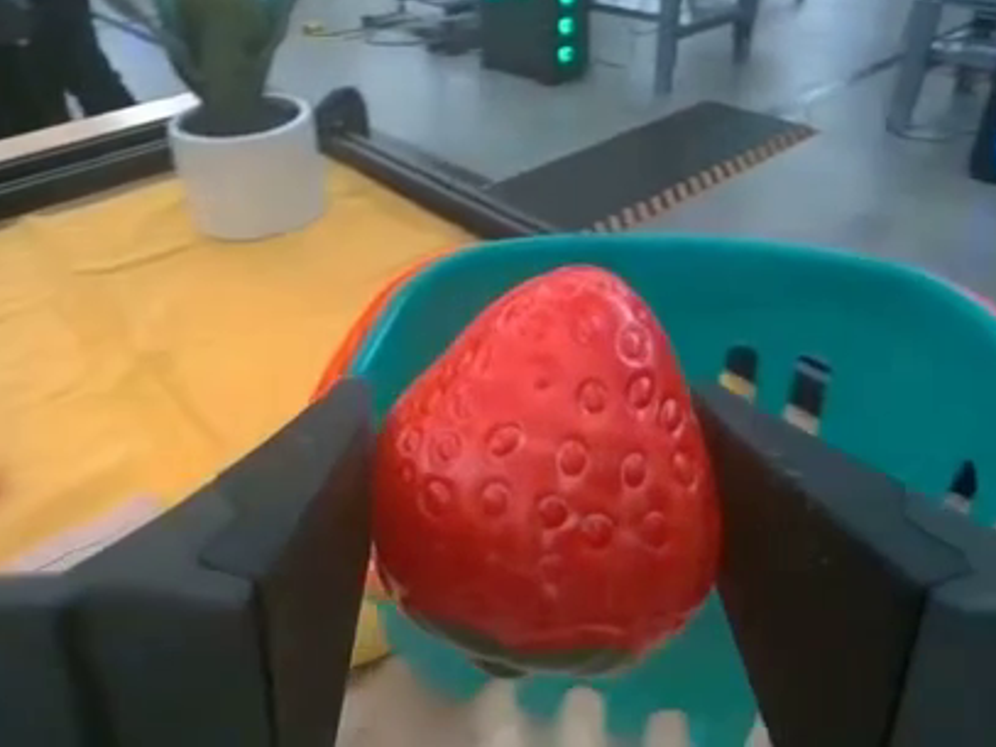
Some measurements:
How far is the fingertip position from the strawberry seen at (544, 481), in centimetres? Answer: 2.1 centimetres
